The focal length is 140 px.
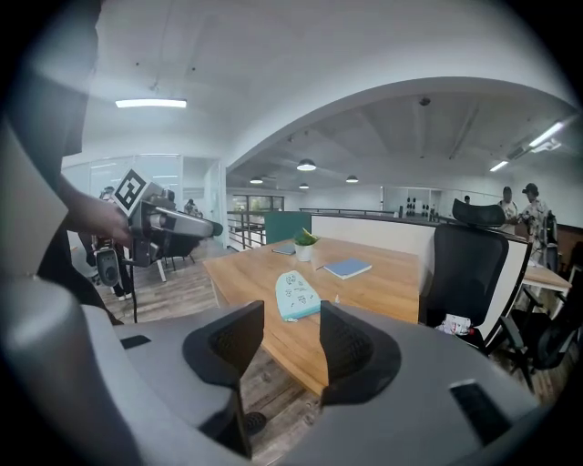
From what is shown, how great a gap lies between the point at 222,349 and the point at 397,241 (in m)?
1.112

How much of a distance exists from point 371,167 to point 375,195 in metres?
1.190

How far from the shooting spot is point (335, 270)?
619 millimetres

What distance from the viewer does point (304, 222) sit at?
4.674 feet

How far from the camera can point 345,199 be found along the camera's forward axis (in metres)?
5.883

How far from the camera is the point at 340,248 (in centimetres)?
94.6

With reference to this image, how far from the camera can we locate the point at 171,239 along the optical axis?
0.197 m

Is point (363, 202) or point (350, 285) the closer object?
point (350, 285)

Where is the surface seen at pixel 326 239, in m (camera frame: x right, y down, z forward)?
(0.305, 0.056, 1.214)

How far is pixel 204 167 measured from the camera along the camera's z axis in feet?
10.153

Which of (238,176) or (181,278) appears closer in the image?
(181,278)

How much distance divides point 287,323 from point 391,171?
6019 millimetres

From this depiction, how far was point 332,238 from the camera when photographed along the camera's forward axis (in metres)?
1.236

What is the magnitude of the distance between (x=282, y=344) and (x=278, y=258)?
54.1cm

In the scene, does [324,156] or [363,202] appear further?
[363,202]

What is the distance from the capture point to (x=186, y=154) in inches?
92.36

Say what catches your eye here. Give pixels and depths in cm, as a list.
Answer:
- pouch (296, 296): 40.9 cm

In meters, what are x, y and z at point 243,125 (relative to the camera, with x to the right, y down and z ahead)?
(-1.002, -2.227, 2.301)
